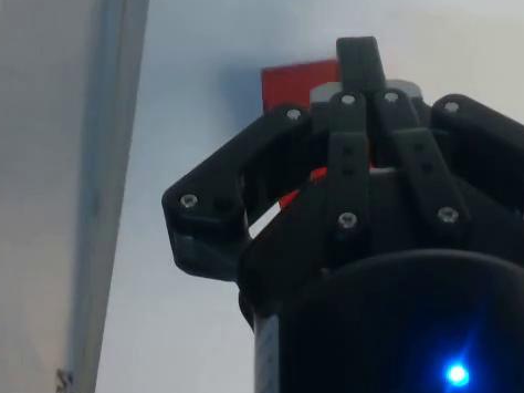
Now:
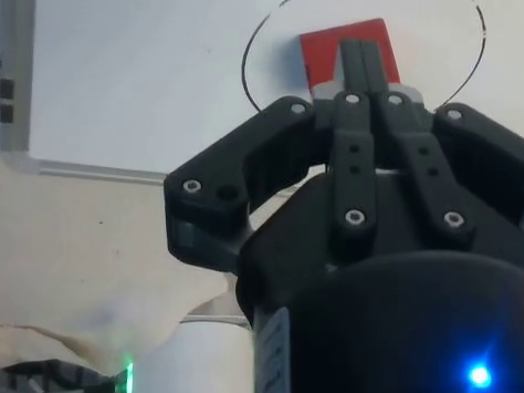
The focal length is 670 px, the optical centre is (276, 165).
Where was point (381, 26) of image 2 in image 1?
hidden
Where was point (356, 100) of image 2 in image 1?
moved
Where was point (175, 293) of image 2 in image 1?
out of view
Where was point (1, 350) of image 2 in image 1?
out of view
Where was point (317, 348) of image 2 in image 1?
on the gripper
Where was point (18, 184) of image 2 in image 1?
out of view
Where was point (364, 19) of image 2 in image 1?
hidden
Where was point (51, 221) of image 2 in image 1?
out of view
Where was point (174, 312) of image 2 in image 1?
out of view
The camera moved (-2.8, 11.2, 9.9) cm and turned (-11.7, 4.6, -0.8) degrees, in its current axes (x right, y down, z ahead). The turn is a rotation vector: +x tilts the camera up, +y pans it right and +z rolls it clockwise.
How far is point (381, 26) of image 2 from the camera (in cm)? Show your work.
In image 1: hidden, so can't triangulate
Estimated depth ≈ 38.8 cm
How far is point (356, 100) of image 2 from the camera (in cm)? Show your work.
In image 1: it moved, so can't triangulate
Estimated depth ≈ 19.0 cm
